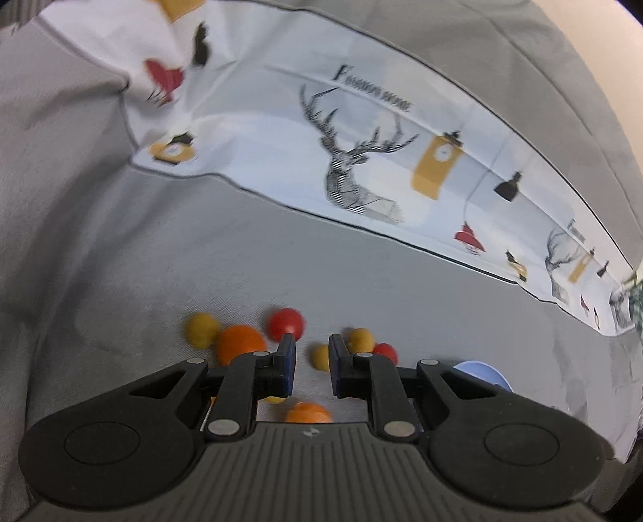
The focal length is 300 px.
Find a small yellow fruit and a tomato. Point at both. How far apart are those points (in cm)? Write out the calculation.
Small yellow fruit: at (319, 357), depth ≈ 25.8 cm
Tomato: at (285, 323), depth ≈ 24.3 cm
Offset across the image ≈ 4.4 cm
Depth offset = 25.8 − 24.3 = 1.5 cm
Distance = √(offset across the image² + depth offset²) = √(4.4² + 1.5²) = 4.6 cm
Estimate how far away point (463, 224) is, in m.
0.481
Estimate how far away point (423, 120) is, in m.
0.394
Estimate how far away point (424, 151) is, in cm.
43.2
